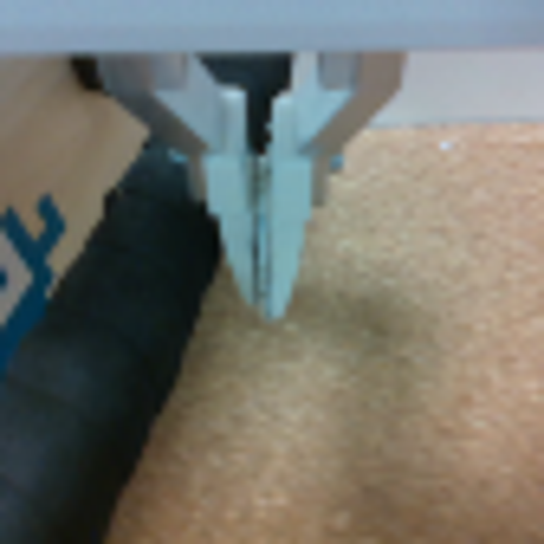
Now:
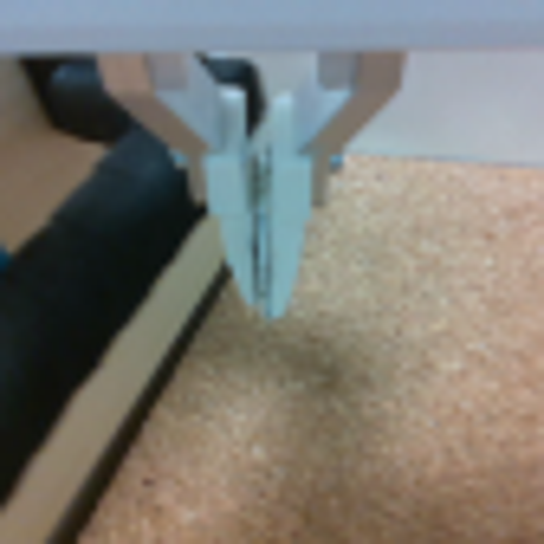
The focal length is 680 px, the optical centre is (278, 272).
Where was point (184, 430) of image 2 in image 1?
out of view
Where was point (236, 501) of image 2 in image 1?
out of view
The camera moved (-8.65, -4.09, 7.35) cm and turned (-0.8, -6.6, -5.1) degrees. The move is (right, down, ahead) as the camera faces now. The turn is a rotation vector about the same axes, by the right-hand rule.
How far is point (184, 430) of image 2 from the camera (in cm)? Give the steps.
Match in image 1: out of view, so can't triangulate
Depth by eye ≈ 29.2 cm
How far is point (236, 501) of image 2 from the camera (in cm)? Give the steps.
Match in image 1: out of view, so can't triangulate
Depth by eye ≈ 26.4 cm
